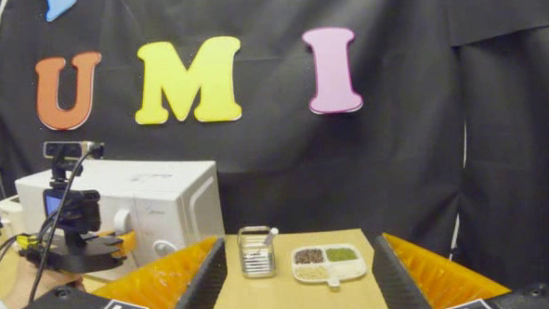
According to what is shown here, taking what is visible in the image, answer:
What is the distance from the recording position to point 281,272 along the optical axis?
0.608 meters

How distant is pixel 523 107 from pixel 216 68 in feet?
2.993

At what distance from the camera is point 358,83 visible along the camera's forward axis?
33.78 inches

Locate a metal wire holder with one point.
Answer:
(255, 251)

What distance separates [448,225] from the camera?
904 millimetres

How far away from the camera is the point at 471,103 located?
78.2 cm

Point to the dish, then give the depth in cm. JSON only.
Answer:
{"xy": [329, 263], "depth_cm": 60.9}

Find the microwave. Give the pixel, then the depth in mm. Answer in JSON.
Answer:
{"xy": [148, 197], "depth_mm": 465}

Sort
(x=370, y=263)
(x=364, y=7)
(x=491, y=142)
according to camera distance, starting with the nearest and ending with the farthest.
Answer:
(x=370, y=263) < (x=491, y=142) < (x=364, y=7)

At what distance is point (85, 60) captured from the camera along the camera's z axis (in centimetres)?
85.8

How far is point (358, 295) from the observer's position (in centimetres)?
49.4

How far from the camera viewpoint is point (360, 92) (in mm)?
864

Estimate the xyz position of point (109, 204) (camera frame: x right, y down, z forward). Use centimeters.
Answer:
(-29.5, 10.8, 46.9)

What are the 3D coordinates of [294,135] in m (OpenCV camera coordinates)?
(0.061, -0.066, 0.887)

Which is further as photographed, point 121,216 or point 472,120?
point 472,120

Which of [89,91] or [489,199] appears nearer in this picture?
[489,199]

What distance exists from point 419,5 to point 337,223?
87.9 cm

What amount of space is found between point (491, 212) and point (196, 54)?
109.3 cm

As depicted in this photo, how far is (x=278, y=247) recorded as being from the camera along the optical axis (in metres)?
0.733

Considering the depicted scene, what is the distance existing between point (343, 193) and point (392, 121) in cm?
30.1
